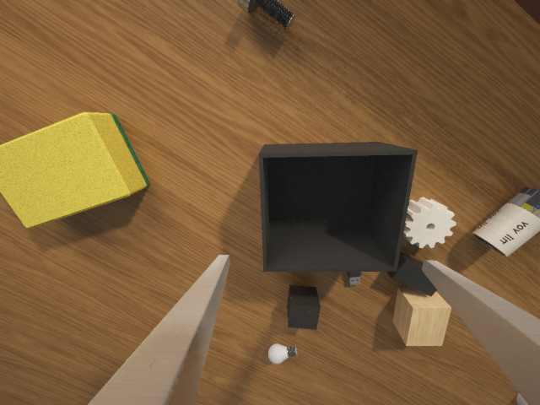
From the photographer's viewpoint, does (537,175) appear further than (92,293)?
No

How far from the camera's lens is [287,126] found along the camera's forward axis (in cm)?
22.4

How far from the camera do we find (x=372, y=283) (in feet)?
0.911

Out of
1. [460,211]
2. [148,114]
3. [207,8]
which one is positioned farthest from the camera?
[460,211]

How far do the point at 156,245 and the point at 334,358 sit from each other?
272 mm

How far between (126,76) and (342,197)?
232 millimetres

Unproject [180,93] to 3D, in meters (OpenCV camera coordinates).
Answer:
(-0.082, -0.100, 0.218)

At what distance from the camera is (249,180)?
24.2 centimetres

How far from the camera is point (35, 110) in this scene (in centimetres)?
22.7

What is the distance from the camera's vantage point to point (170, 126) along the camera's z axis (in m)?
0.228

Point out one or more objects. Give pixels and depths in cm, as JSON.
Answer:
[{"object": "gear", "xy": [427, 223], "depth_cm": 22.8}, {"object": "bulb", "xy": [281, 353], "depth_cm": 29.6}, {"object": "battery", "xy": [512, 223], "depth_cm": 21.9}, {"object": "block", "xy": [303, 307], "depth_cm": 25.3}, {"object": "sponge", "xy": [69, 169], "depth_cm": 20.6}, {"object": "bin", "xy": [334, 205], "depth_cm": 24.5}]

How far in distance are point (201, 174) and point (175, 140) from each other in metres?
0.040

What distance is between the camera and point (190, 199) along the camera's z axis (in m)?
0.251

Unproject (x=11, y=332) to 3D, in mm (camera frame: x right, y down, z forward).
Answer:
(-352, 177, 324)

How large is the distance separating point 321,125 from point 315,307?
7.33 inches

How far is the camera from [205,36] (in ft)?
0.664

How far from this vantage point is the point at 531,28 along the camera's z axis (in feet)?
0.632

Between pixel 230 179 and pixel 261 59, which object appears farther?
pixel 230 179
